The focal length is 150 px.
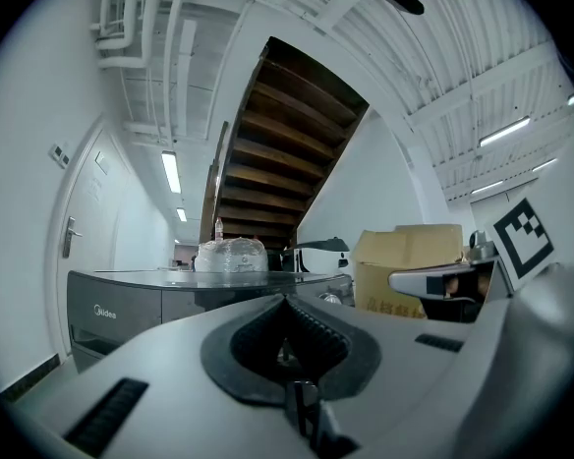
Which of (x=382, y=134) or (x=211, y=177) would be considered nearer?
(x=382, y=134)

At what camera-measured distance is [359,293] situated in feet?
2.674

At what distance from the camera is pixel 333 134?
1438 mm

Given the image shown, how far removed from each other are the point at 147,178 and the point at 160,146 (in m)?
1.036

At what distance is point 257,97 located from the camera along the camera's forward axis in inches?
39.19

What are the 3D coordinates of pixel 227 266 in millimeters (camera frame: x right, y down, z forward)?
(-436, 278, 1033)

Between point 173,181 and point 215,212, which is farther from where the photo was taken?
point 173,181

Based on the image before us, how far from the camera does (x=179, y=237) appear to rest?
378.1 centimetres

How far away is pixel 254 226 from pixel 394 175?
1.827 metres

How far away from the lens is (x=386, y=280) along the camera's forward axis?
64.7cm

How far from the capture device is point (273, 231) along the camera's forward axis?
229.5 centimetres

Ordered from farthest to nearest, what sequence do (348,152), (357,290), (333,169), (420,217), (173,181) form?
(173,181) → (333,169) → (348,152) → (420,217) → (357,290)

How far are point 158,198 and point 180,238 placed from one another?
5.042ft

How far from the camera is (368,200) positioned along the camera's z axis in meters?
1.433

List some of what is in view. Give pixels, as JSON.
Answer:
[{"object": "machine", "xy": [115, 313]}]

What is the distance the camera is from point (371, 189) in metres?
1.406

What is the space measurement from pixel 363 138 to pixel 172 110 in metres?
2.105

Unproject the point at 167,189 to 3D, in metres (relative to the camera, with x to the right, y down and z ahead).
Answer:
(-2.600, -0.863, 2.629)
